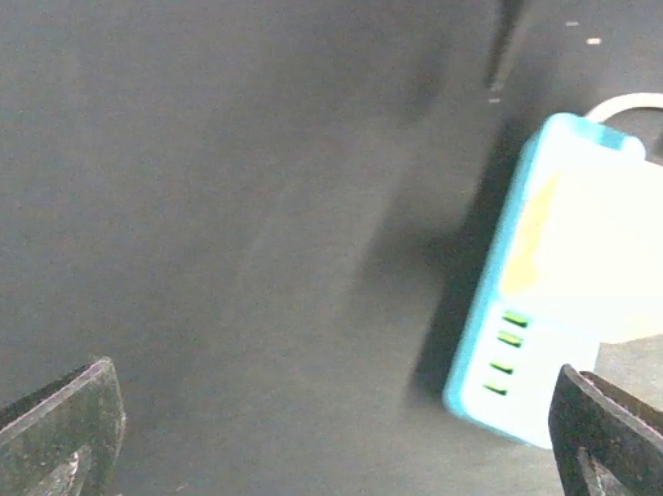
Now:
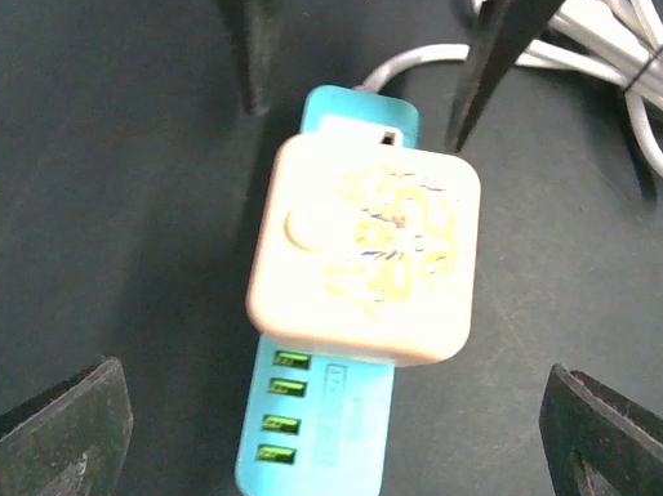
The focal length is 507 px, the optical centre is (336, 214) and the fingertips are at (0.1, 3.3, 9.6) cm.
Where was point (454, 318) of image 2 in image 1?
out of view
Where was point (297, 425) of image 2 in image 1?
[511, 369]
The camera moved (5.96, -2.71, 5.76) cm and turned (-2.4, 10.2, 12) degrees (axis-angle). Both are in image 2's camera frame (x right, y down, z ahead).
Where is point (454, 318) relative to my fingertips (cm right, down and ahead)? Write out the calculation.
In image 1: out of view, so can't triangulate
Depth ≈ 12.7 cm
Right of the camera = (x − centre x) × depth / focal length = (454 − 336) × 12.7 / 507 = 3.0 cm
Down from the camera = (y − centre y) × depth / focal length = (318 − 214) × 12.7 / 507 = 2.6 cm
Offset = (right, down, depth) − fingertips = (3.0, 2.6, 12.7) − (0.1, 3.3, 9.6) = (2.9, -0.7, 3.1) cm
Is that point where the fingertips would close? no
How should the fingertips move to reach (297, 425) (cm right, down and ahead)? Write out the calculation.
In image 1: (511, 369)
Lens distortion: small
With the camera's turn undone = (511, 369) rotated by (2.4, -10.2, -12) degrees = (438, 311)
Parallax in x = 438 − 297 = 141 px
Pixels from centre = 438 − 336 = 102 px
Depth = (focal length × move right − pixels from centre × move ahead) / parallax = (507 × 5.96 − 102 × 5.76) / 141 = (3021.72 − 587.52) / 141 = 2434.2 / 141 = 17.3 cm
Right of the camera = (x − centre x) × depth / focal length = (297 − 336) × 17.3 / 507 = -1.3 cm
Down from the camera = (y − centre y) × depth / focal length = (425 − 214) × 17.3 / 507 = 7.2 cm
Offset = (right, down, depth) − fingertips = (-1.3, 7.2, 17.3) − (0.1, 3.3, 9.6) = (-1.4, 3.9, 7.7) cm
Is that point where the fingertips would close? no
